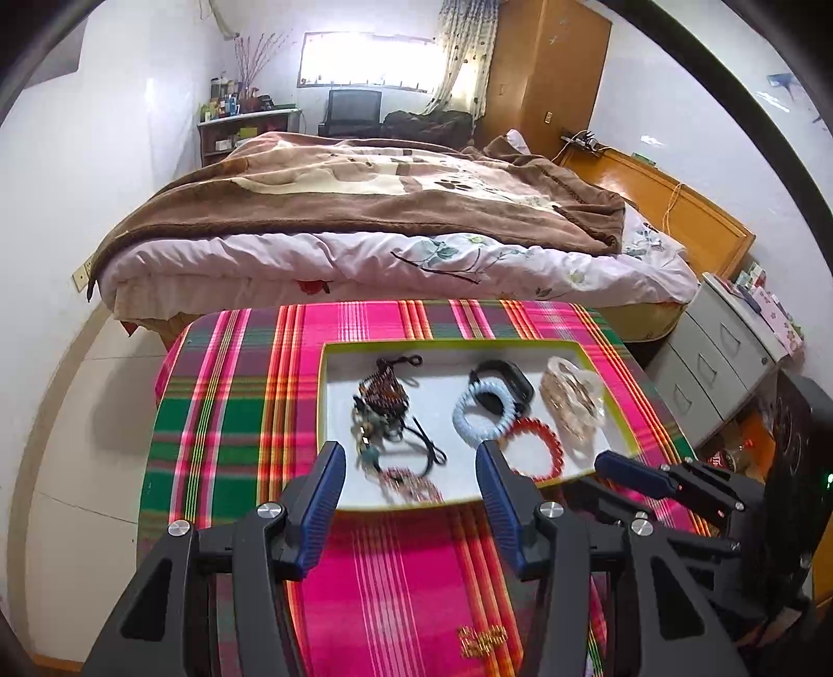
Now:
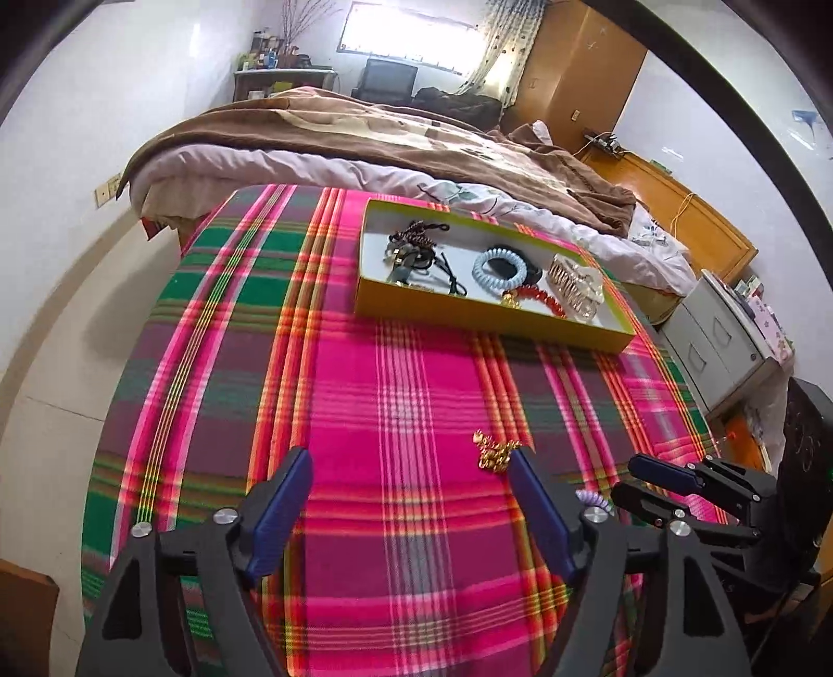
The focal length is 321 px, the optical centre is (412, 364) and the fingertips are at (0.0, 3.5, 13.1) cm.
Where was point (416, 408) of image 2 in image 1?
[399, 618]
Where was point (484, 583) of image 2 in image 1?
out of view
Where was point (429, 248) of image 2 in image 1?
[400, 403]
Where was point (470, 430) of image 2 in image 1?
[453, 627]
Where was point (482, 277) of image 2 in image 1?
[464, 428]
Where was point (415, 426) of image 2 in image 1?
[401, 639]
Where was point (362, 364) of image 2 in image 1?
[344, 579]
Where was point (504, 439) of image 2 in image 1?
[487, 628]
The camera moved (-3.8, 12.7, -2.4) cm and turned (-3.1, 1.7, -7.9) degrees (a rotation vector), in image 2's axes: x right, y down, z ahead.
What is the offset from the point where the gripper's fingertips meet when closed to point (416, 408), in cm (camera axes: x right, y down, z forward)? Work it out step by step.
Match in image 1: (399, 618)
Lens distortion: too large to triangulate
Estimated depth: about 19.5 cm
Right of the camera = (x - centre x) * depth / focal length = (416 - 412) * 19.5 / 321 = 0.2 cm
Down from the camera = (y - centre y) * depth / focal length = (408 - 364) * 19.5 / 321 = 2.7 cm
Offset = (right, down, depth) - fingertips = (0.2, 2.7, 19.5) - (0.0, 3.5, 13.1) = (0.2, -0.8, 6.4) cm
Would closing now pinch that exact spot? no
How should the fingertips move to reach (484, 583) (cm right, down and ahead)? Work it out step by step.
Match in image 1: out of view, so can't triangulate
Estimated depth: about 13.5 cm
Right of the camera: about 3.7 cm
Down from the camera: about 11.4 cm
Offset = (right, down, depth) - fingertips = (3.7, 11.4, 13.5) - (0.0, 3.5, 13.1) = (3.7, 7.9, 0.4) cm
Would closing now pinch that exact spot? no
